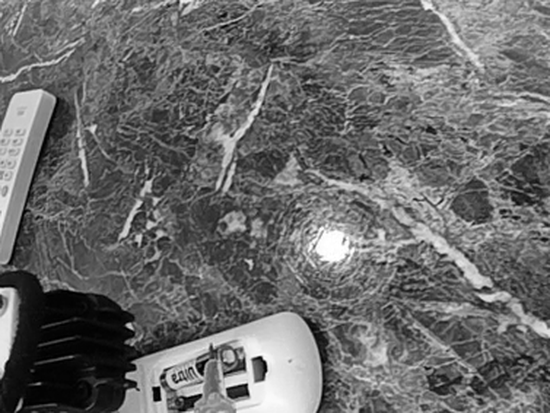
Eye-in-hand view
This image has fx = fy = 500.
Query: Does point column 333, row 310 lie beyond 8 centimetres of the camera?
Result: yes
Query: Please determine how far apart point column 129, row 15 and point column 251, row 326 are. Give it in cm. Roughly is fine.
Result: 25
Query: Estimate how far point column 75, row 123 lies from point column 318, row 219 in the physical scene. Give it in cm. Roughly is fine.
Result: 21
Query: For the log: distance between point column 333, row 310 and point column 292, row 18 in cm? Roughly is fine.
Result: 15
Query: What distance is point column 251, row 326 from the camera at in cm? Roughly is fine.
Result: 20
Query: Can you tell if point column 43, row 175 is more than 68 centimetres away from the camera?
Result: no
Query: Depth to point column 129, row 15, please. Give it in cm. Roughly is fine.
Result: 33
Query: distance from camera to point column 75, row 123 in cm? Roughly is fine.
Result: 33
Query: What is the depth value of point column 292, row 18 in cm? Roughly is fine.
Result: 25
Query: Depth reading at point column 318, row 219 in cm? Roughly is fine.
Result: 22
